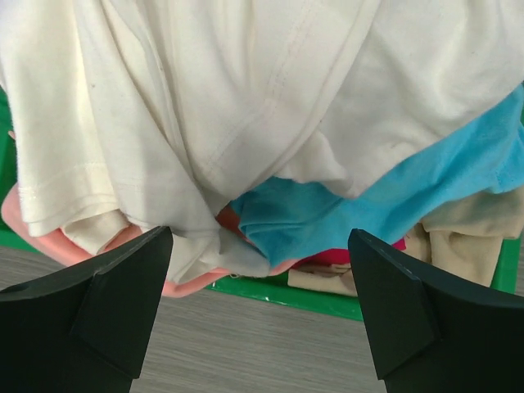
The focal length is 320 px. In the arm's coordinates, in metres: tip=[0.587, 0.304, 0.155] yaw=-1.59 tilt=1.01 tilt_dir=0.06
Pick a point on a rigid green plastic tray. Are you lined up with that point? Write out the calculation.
Rigid green plastic tray: pixel (272, 290)
Spot straight below the gripper: (262, 235)
Offset right in the picture ≈ 0.002 m
Offset up in the picture ≈ -0.035 m
Picture right, in the arm's axes = (cos(yaw), sin(yaw)) = (cos(-1.59), sin(-1.59)) = (-0.019, -1.000)
Picture up, in the arm's axes = (-sin(yaw), cos(yaw)) = (1.000, -0.019)
Move = offset right * picture right + offset up * picture up = 0.002 * (-0.019, -1.000) + (-0.035) * (1.000, -0.019) = (-0.035, -0.001) m
Goal = tip + move = (0.587, 0.304) + (-0.035, -0.001) = (0.552, 0.303) m
Distance to move = sqrt((-0.035)^2 + (-0.001)^2) = 0.035 m
Lined up (within 0.02 m)? 0.035 >= 0.02, so no
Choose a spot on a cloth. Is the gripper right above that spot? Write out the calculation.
Cloth: pixel (290, 219)
Spot straight below the gripper: (262, 235)
Offset right in the picture ≈ 0.014 m
Offset up in the picture ≈ 0.008 m
Picture right, in the arm's axes = (cos(yaw), sin(yaw)) = (cos(-1.59), sin(-1.59)) = (-0.019, -1.000)
Picture up, in the arm's axes = (-sin(yaw), cos(yaw)) = (1.000, -0.019)
Move = offset right * picture right + offset up * picture up = 0.014 * (-0.019, -1.000) + 0.008 * (1.000, -0.019) = (0.008, -0.014) m
Goal = tip + move = (0.587, 0.304) + (0.008, -0.014) = (0.595, 0.290) m
Distance to move = sqrt(0.008^2 + (-0.014)^2) = 0.016 m
Lined up (within 0.02 m)? 0.016 < 0.02, so yes
